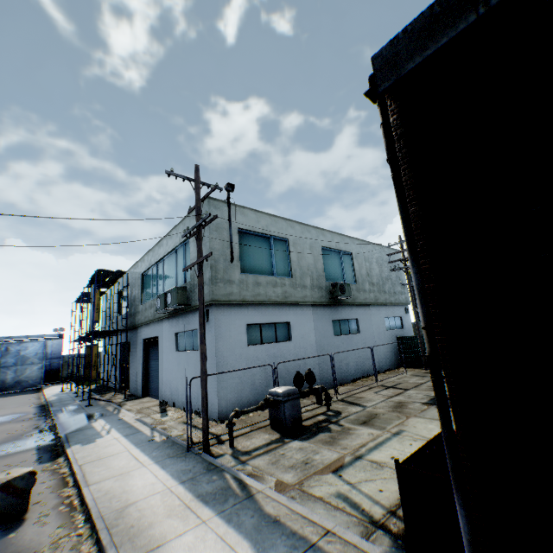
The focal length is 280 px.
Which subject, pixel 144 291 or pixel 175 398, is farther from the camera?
pixel 144 291

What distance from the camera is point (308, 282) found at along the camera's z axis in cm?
1644

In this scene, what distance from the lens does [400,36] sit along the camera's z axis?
3.81 meters

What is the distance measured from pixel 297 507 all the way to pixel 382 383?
12.6 metres

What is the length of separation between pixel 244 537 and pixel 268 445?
3.95 meters

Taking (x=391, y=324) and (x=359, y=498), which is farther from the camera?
(x=391, y=324)

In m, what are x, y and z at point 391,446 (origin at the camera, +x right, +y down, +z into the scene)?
(3.19, 4.69, 7.64)

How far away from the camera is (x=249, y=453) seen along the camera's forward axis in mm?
8062

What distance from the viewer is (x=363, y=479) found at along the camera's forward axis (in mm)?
6105

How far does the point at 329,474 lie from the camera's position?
6.42 metres

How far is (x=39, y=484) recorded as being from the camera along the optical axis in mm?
7773

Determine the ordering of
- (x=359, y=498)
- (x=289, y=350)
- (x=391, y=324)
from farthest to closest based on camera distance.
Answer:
1. (x=391, y=324)
2. (x=289, y=350)
3. (x=359, y=498)

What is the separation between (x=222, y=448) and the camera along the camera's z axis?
8.65 meters

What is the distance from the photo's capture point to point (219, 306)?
12.4m

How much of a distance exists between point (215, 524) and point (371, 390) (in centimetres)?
1164

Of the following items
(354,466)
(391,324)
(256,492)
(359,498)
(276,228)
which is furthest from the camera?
(391,324)

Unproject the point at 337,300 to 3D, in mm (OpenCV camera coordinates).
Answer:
(3945, 1539, 17906)

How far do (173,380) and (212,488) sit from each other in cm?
978

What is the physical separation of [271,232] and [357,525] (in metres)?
12.7

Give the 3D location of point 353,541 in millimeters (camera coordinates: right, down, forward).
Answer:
(1213, 4153, 4336)

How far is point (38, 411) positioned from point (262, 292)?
58.5ft

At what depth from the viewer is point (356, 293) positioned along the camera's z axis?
64.0ft
